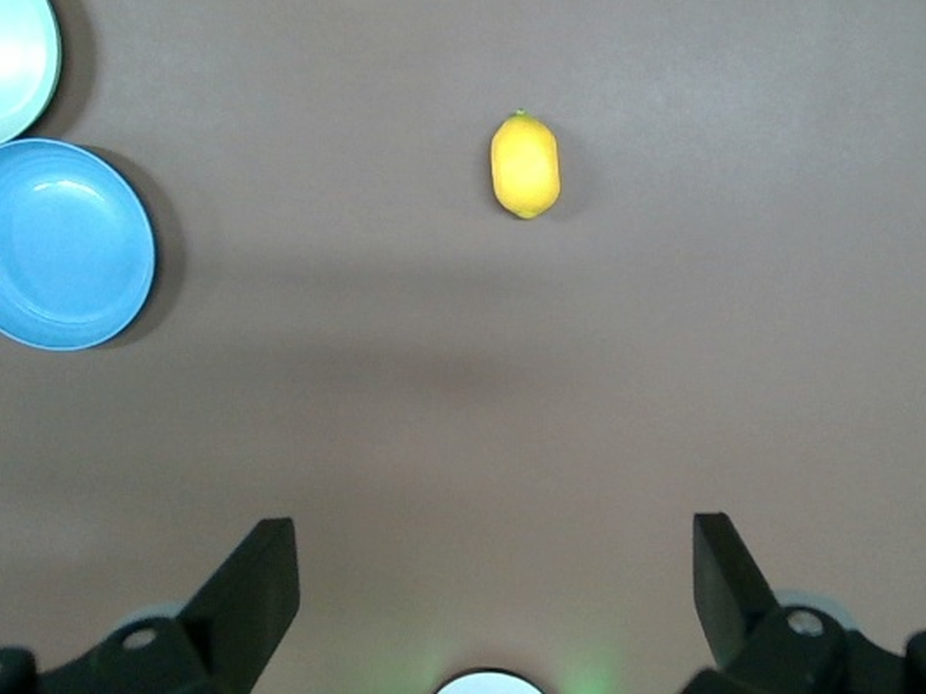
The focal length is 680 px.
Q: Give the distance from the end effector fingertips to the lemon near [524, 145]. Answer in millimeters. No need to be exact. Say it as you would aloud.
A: four hundred twenty-five millimetres
